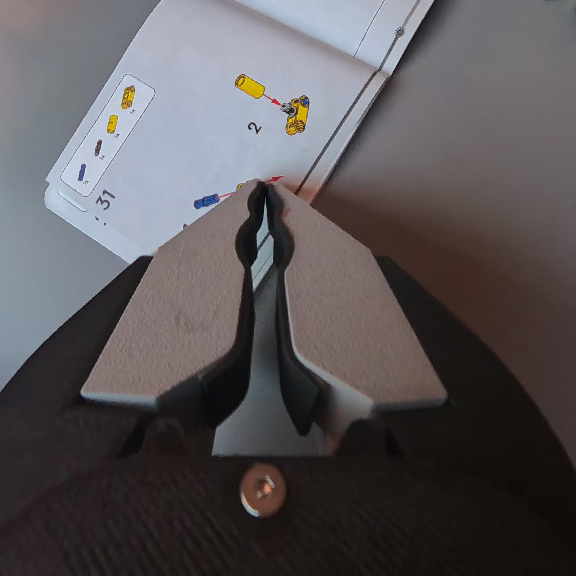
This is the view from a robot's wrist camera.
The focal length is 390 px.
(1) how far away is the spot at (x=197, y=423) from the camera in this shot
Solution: From where the picture was taken, the spot at (x=197, y=423) is about 8 centimetres away.
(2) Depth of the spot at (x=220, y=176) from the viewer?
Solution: The scene depth at the spot at (x=220, y=176) is 15 centimetres.
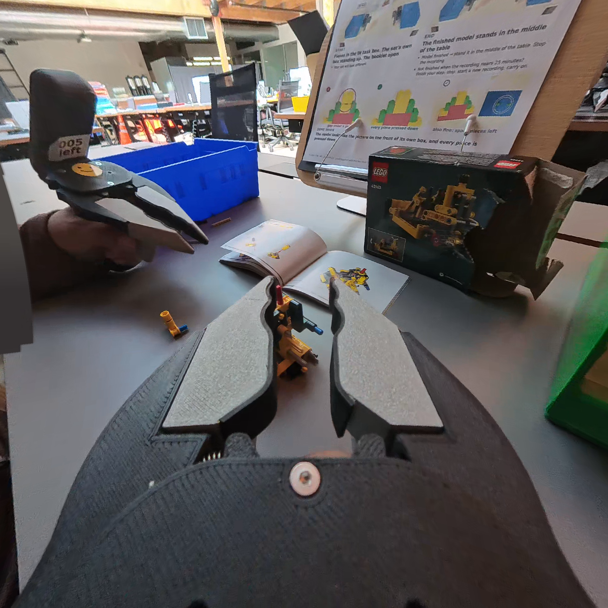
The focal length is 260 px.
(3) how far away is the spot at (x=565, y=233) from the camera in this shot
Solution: From where the picture was taken, the spot at (x=565, y=233) is about 36 centimetres away.
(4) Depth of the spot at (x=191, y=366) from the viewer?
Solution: The scene depth at the spot at (x=191, y=366) is 8 centimetres.
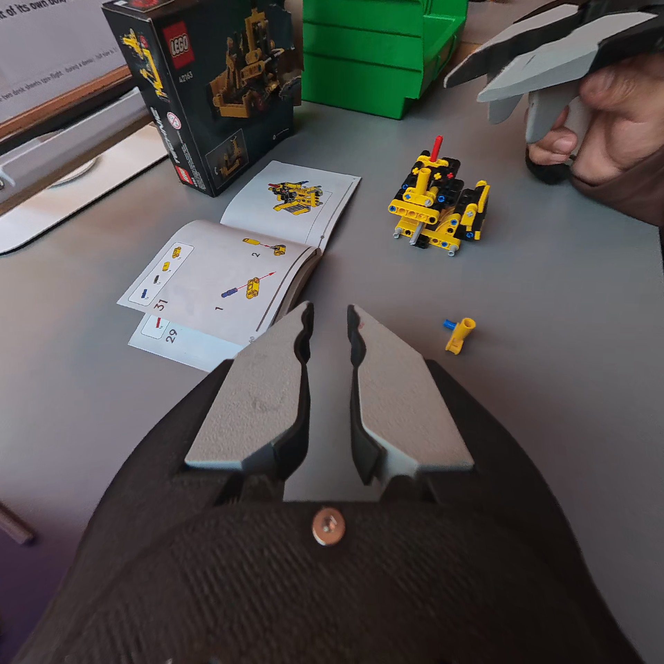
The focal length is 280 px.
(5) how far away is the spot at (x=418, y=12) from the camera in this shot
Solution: From where the picture was taken, the spot at (x=418, y=12) is about 26 centimetres away.
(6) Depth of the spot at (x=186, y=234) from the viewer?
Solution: The scene depth at the spot at (x=186, y=234) is 21 centimetres.
